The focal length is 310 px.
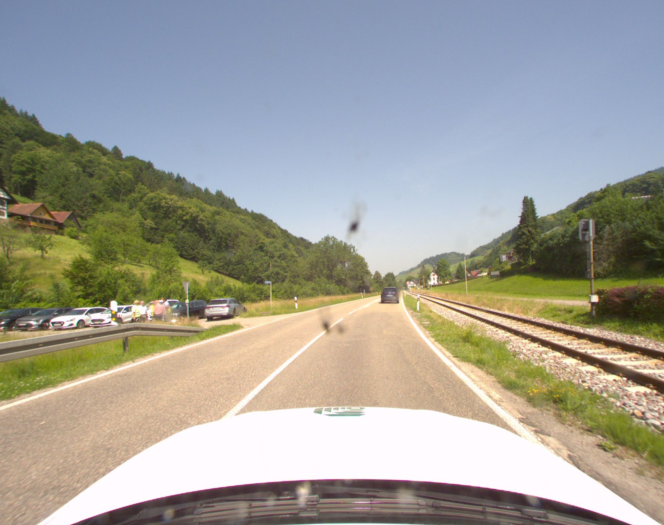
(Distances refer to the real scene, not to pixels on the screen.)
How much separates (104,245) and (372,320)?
4656cm

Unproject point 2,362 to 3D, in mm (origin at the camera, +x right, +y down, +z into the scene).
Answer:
(-5163, 1552, 4859)

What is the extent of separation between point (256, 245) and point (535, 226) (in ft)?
220

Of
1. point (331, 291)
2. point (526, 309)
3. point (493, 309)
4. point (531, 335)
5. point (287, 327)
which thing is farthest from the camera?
point (331, 291)

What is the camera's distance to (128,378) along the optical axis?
549cm

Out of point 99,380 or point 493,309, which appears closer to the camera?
point 99,380

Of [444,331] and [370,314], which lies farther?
[370,314]

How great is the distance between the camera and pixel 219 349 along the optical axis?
8397 mm

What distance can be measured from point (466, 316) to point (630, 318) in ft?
23.7

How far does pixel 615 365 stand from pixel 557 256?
6575 centimetres

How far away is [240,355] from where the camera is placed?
755 centimetres

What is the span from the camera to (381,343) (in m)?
8.83

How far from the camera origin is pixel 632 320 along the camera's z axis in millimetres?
10976

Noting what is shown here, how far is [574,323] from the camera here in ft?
40.4

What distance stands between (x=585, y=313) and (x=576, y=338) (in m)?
6.29

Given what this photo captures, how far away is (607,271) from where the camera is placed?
44.3 m

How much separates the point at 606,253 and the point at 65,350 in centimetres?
6005

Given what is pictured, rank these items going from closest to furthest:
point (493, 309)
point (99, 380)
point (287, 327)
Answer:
1. point (99, 380)
2. point (287, 327)
3. point (493, 309)

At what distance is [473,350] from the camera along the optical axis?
7326 mm

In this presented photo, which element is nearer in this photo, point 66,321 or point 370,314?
point 370,314

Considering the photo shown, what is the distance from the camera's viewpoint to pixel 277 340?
9.82m

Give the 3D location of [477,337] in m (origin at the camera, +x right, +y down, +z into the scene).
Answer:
(4.01, 2.04, 8.53)

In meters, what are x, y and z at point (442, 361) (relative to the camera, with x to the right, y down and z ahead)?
(2.33, 2.08, 6.50)
